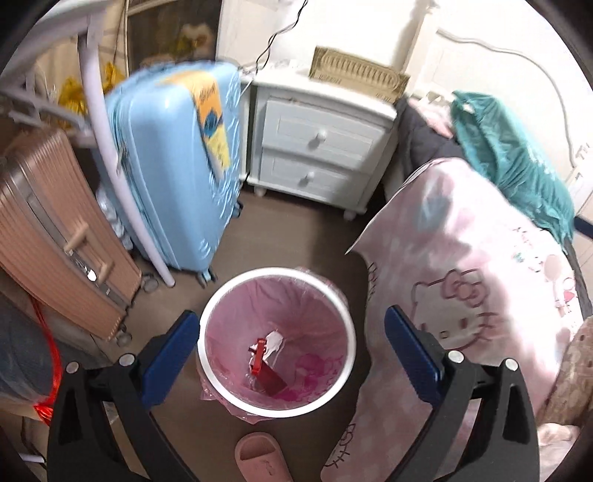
[request] Find the distance between pixel (271, 209) and pixel (352, 71). I need it in cm.
[reply] Straight line: 59.1 centimeters.
[request] How much farther from the viewer is pixel (306, 124) than pixel (304, 405)? I need it in cm.
[reply] by 32.2 centimeters
[request] What's the camera's distance to pixel (406, 167)? I need it in cm.
[reply] The camera is 47.9 centimeters from pixel (406, 167).
